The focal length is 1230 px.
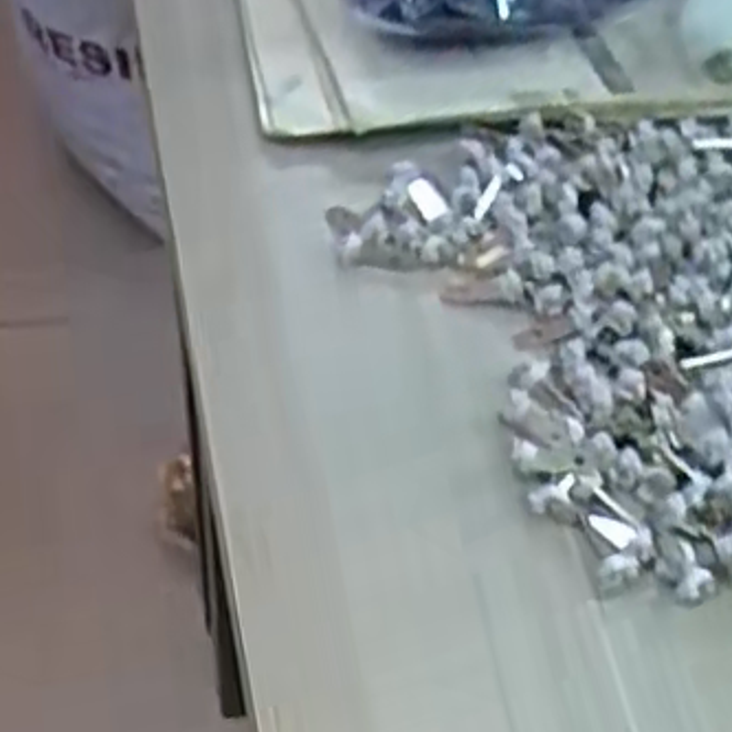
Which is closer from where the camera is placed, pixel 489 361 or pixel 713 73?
pixel 489 361

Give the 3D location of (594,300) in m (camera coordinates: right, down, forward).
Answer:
(0.065, -0.019, 0.347)

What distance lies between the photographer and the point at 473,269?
0.358m

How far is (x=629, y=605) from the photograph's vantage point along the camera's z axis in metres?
0.303

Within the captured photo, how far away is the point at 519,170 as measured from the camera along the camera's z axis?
1.235 ft

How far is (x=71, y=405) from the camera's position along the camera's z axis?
1300 millimetres

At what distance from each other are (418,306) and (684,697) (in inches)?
5.15

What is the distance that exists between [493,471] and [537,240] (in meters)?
0.076

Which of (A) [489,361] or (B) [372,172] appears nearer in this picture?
(A) [489,361]

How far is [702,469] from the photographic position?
1.033 feet

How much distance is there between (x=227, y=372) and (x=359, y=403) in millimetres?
36

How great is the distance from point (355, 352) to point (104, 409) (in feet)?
3.280

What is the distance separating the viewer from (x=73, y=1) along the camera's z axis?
101.9 centimetres

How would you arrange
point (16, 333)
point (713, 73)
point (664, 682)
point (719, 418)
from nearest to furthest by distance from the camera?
point (664, 682)
point (719, 418)
point (713, 73)
point (16, 333)

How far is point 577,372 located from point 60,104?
941mm

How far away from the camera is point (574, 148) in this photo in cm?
38.3

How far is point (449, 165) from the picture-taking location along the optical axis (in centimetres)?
37.5

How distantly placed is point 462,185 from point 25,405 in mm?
1009

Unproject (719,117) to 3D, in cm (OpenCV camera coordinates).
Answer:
(11.4, -8.0, 39.4)

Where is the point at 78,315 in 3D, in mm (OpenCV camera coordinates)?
(-295, -52, 1277)

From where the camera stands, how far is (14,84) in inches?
47.79

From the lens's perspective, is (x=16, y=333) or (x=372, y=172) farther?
(x=16, y=333)

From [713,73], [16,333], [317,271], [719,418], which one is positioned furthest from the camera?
[16,333]
